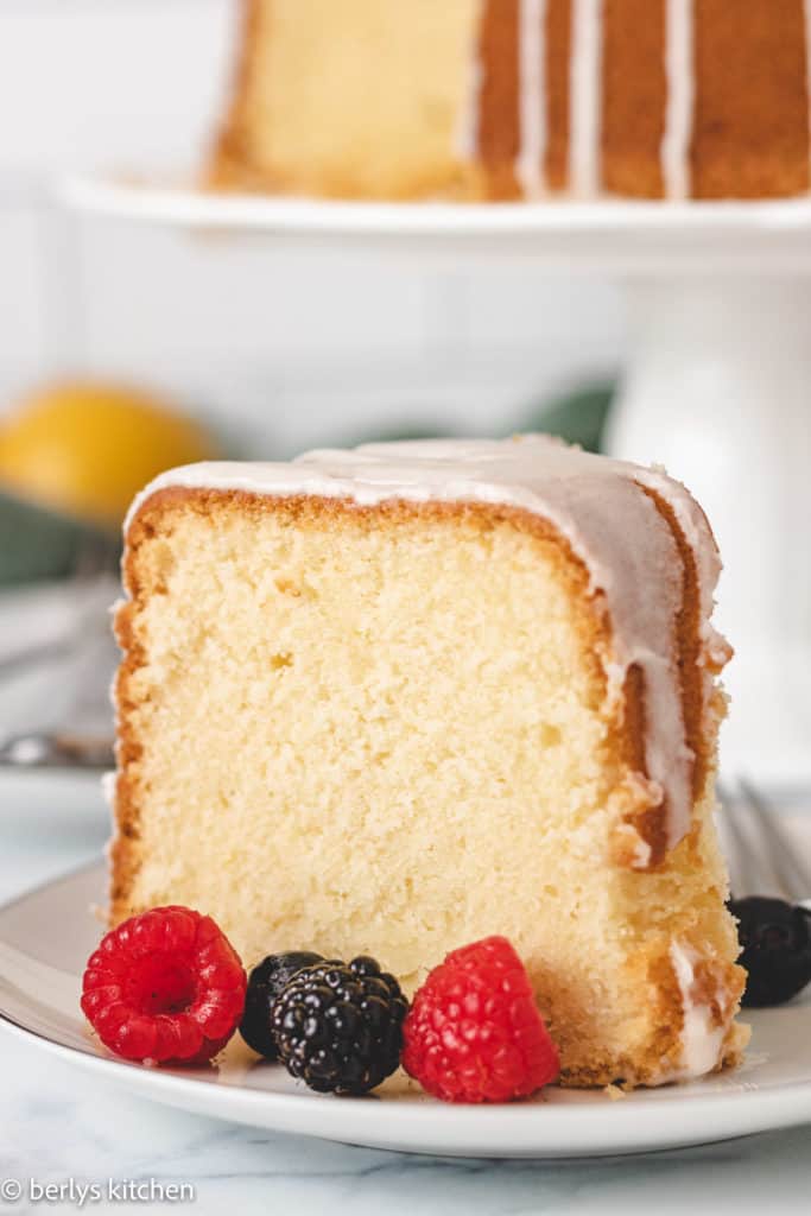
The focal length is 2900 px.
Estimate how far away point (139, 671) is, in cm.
41.3
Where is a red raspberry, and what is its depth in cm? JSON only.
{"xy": [164, 988], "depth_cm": 38.0}
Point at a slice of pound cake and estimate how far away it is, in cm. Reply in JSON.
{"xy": [438, 728], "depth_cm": 38.6}
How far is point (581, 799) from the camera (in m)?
0.374
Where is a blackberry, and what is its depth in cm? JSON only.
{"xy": [341, 1025], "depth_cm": 36.1}
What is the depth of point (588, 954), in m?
0.378
